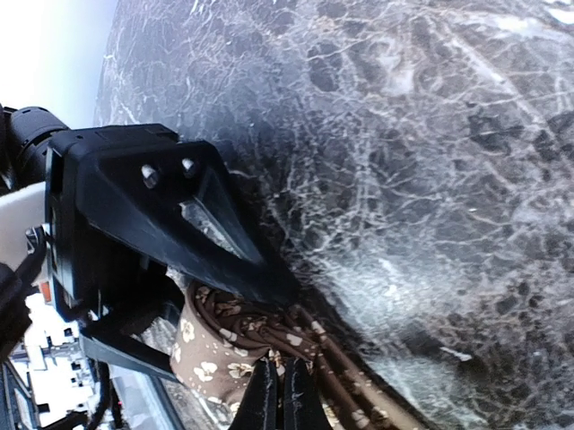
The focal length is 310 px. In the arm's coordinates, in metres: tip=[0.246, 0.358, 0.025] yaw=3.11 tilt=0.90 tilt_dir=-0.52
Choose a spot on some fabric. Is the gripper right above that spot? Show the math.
Fabric: at (226, 333)
Spot straight below the gripper: (311, 355)
Error right in the picture: about -0.011 m
Error up in the picture: about 0.016 m
Picture right, in the arm's axes = (cos(yaw), sin(yaw)) = (cos(3.11), sin(3.11)) = (-1.000, 0.032)
Picture up, in the arm's axes = (-sin(yaw), cos(yaw)) = (-0.032, -1.000)
Move = error right * picture right + error up * picture up = -0.011 * (-1.000, 0.032) + 0.016 * (-0.032, -1.000) = (0.010, -0.016) m
New position = tip + move = (0.246, 0.358) + (0.010, -0.016) = (0.256, 0.342) m
Length of the move = sqrt(0.010^2 + (-0.016)^2) = 0.019 m
Lined up (within 0.02 m)? 0.019 < 0.02, so yes
